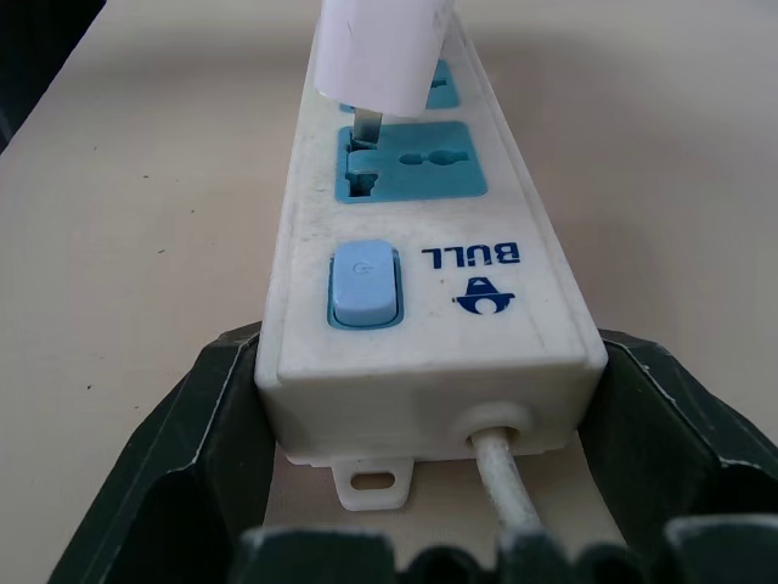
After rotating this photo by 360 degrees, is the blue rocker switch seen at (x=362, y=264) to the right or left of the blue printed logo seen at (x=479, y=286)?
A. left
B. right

A.

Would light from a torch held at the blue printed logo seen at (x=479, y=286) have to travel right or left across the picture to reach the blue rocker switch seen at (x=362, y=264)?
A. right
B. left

B.

